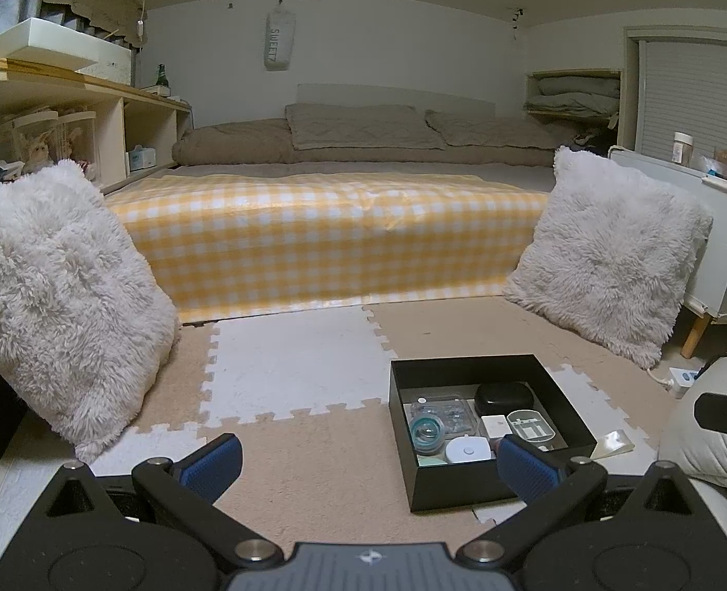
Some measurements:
The distance from the camera to the black oval case seen at (504, 397) comes out to 46 cm.
Measured from the camera, the grey compartment tray seen at (530, 426) is 42 cm away.
Of the black open box seen at (425, 493) and the yellow checked cover seen at (329, 238), the one sitting further away is the yellow checked cover.
Measured from the camera, the closer of the spot at pixel (479, 128) and the spot at pixel (483, 312) is the spot at pixel (483, 312).
In this image, the depth of the spot at pixel (475, 439) is roughly 41 cm.
The range from the camera to the spot at pixel (219, 205) is 62 cm.
